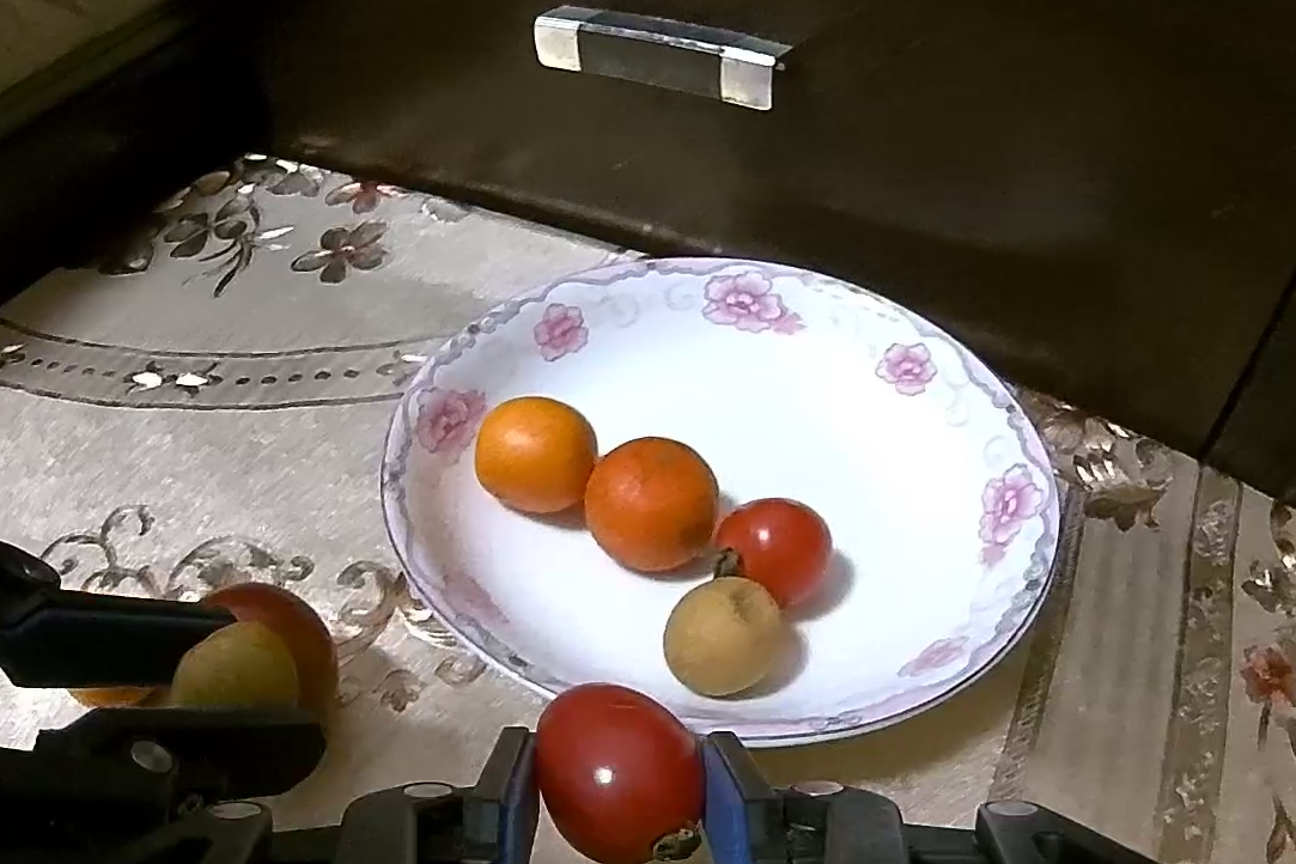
Q: Which of the two, the tan round fruit at (725, 636) or the white floral bowl at (805, 388), is further from the camera?
A: white floral bowl
Q: 60mm of clearance, enough for the tan round fruit at (725, 636)? (Y/N)
A: Y
Q: Depth comparison between the small red tomato at (619, 771) and the metal handle at (659, 53): which is farther?
A: metal handle
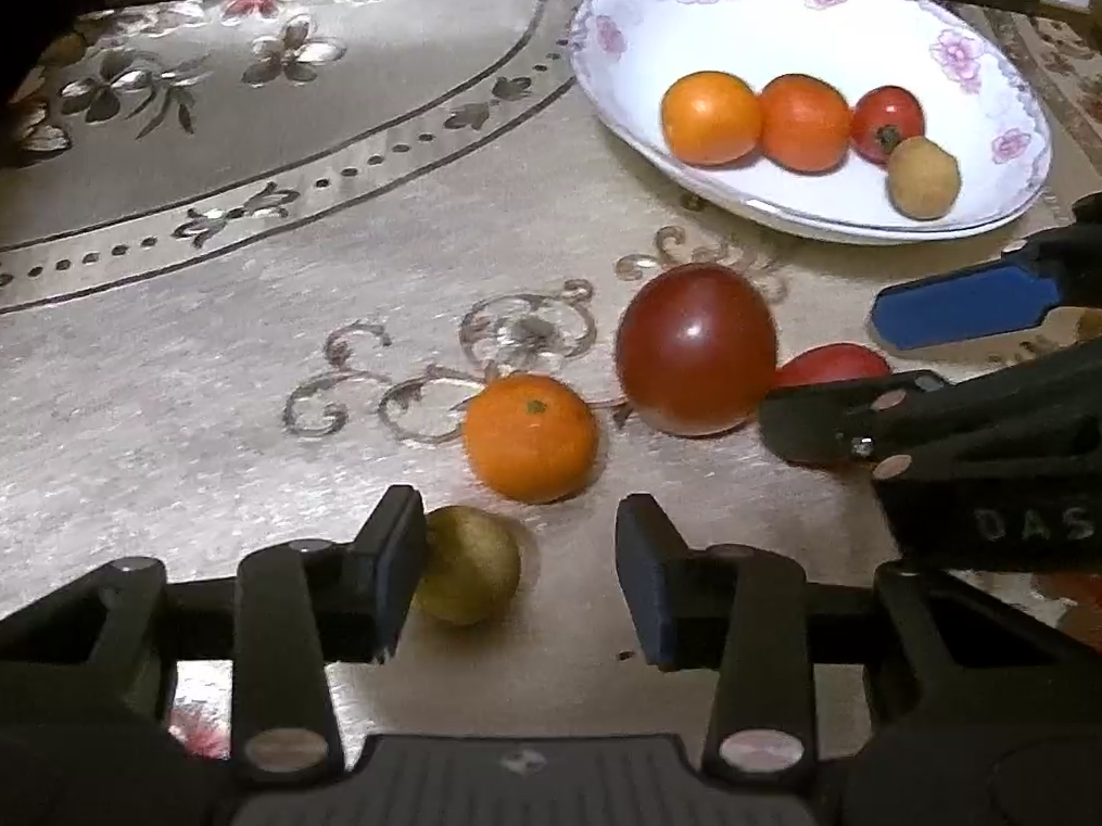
Q: Which of the two, the white flowered bowl at (759, 17) or the small red tomato at (885, 115), is further from the camera?
A: white flowered bowl
Q: 80mm of clearance, enough for the red tomato-like fruit at (698, 345)? (Y/N)
A: Y
